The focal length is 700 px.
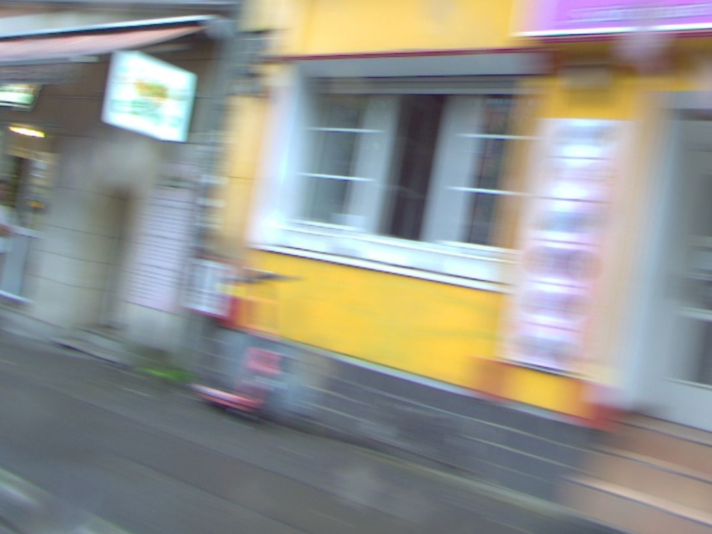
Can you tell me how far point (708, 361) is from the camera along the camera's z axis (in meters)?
6.32

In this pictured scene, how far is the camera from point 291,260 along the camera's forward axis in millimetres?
6344

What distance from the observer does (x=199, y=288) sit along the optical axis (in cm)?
689

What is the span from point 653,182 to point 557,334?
3.94 ft

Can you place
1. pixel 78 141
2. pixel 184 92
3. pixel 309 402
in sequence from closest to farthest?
pixel 309 402, pixel 184 92, pixel 78 141

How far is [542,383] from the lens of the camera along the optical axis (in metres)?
4.65

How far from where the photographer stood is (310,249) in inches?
254

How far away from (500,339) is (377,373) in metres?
1.18

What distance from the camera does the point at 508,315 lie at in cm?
481

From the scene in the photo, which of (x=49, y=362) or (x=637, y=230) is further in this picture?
(x=49, y=362)

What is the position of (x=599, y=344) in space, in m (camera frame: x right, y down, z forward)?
(1.59, 0.48, 4.36)

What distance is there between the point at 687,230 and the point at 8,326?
813 centimetres

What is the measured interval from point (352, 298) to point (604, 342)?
89.4 inches

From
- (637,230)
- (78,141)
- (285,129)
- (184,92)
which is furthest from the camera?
(78,141)

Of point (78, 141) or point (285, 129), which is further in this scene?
point (78, 141)

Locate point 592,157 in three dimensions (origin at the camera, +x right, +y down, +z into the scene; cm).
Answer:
(160, -71, 455)

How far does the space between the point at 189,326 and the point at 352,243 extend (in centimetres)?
186

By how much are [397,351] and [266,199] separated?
6.82ft

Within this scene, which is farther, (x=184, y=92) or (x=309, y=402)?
(x=184, y=92)

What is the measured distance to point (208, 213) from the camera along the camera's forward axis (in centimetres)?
710

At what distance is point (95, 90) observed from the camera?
8.95 metres

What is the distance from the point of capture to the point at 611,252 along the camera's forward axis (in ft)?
14.5

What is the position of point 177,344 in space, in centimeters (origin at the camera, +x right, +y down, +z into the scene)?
(-169, 74, 714)
